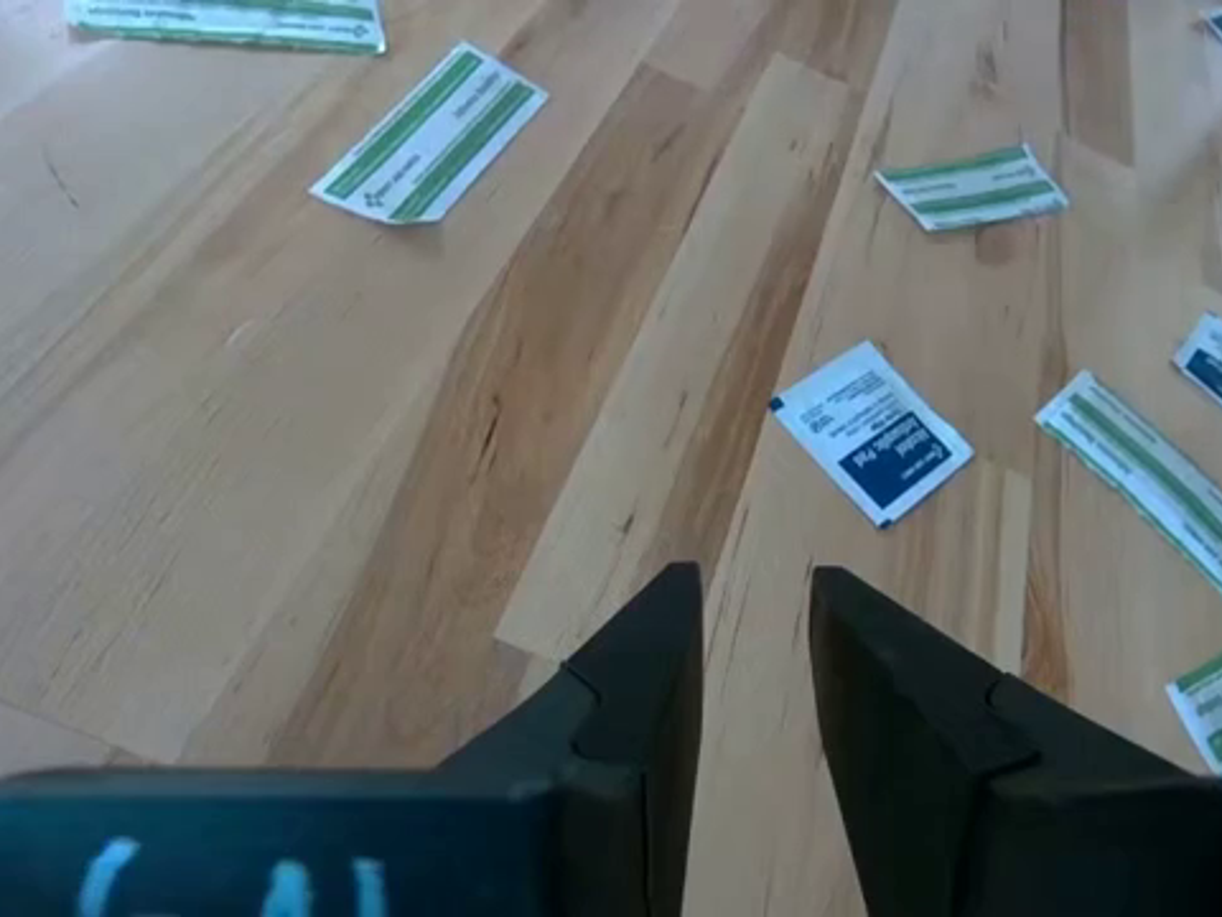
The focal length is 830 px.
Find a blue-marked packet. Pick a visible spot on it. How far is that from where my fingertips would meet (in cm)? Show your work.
Where the fingertips would meet: pixel (772, 610), depth ≈ 11.0 cm
Blue-marked packet: pixel (869, 431), depth ≈ 25.1 cm
Forward = object depth − fingertip depth = 25.1 − 11.0 = 14.1 cm
Right of the fingertips ≈ 4.3 cm
Down from the fingertips ≈ -2.9 cm
Total distance = √(forward² + right² + down²) = √(14.1² + 4.3² + (-2.9)²) = 15.0 cm
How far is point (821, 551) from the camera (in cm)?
22.4
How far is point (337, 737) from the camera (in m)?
0.17
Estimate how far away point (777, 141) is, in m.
0.31
